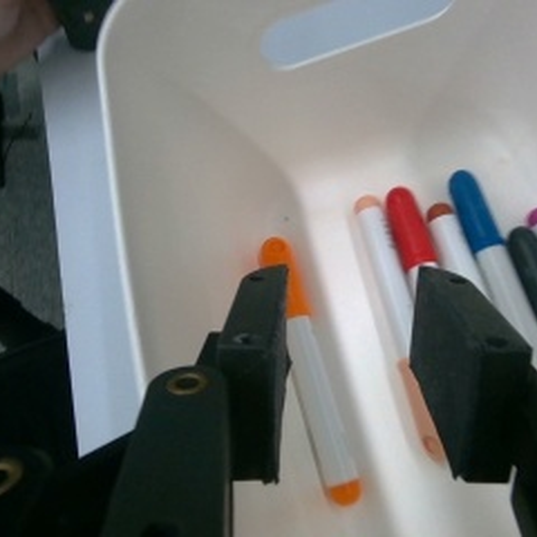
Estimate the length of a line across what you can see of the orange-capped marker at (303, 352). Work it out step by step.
Real span: about 13.3 cm
Edge pixels: (271, 238), (347, 505)
Apparent span = sqrt((347 - 271)^2 + (505 - 238)^2) = 278 px
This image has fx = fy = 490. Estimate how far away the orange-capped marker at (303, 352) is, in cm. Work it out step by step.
Distance = focal length * real span / apparent span = 490 * 13.3 / 278 = 23.4 cm
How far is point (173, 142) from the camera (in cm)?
18.2
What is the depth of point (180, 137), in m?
0.189
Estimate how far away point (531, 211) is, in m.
0.247
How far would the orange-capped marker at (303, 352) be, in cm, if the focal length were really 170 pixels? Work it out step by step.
Distance = focal length * real span / apparent span = 170 * 13.3 / 278 = 8.1 cm
